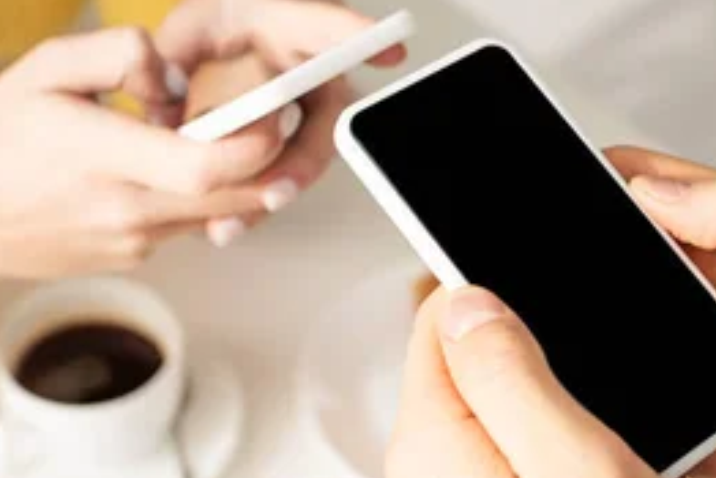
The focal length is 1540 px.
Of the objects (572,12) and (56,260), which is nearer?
(56,260)

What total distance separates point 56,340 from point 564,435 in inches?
15.7

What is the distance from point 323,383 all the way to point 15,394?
17cm

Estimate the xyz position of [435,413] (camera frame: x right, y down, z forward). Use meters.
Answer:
(0.03, 0.06, 0.56)

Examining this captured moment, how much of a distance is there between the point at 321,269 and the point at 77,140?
22cm

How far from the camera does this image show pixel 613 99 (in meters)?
1.87

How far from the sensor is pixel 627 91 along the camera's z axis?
187cm

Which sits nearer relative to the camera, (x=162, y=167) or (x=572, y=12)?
(x=162, y=167)

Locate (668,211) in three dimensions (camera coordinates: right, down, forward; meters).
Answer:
(0.13, -0.01, 0.65)

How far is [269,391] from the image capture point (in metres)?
0.87

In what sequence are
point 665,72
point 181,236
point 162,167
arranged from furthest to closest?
point 665,72
point 181,236
point 162,167

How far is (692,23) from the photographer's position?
194 cm

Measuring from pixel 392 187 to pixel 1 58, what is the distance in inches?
22.0

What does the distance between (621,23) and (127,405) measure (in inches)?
50.8

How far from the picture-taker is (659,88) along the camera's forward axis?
1869 mm

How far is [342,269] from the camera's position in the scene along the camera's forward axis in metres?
0.93

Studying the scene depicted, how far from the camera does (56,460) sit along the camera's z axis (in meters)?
0.81

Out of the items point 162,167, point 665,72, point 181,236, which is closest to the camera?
point 162,167

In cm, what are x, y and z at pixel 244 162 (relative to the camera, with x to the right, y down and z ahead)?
(-5, -4, 73)

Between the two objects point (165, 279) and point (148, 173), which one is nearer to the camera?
point (148, 173)

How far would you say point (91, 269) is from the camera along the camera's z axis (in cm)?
84

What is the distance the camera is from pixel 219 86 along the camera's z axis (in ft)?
2.85

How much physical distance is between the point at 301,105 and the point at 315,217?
16 cm
